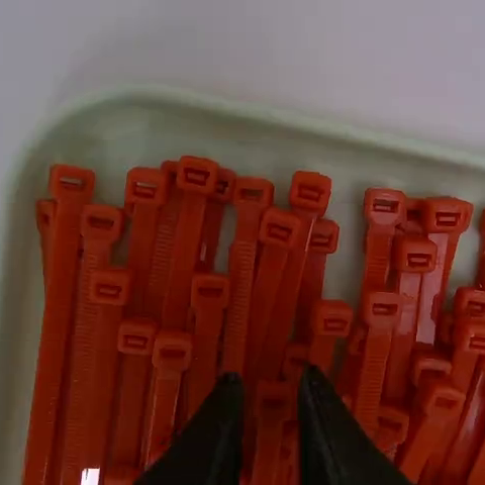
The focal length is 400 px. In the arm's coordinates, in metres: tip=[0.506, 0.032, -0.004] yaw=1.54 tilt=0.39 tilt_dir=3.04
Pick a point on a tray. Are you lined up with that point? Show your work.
Tray: pixel (114, 131)
Spot straight below the gripper: (271, 377)
Gap right in the picture: about -0.039 m
Gap up in the picture: about 0.063 m
Picture right, in the arm's axes = (cos(yaw), sin(yaw)) = (cos(1.54), sin(1.54)) = (0.031, 1.000)
Picture up, in the arm's axes = (-sin(yaw), cos(yaw)) = (-1.000, 0.031)
Move = gap right * picture right + gap up * picture up = -0.039 * (0.031, 1.000) + 0.063 * (-1.000, 0.031) = (-0.064, -0.037) m
Goal = tip + move = (0.506, 0.032) + (-0.064, -0.037) = (0.442, -0.005) m
Distance to move = sqrt((-0.064)^2 + (-0.037)^2) = 0.074 m
Lined up (within 0.02 m)? 0.074 >= 0.02, so no
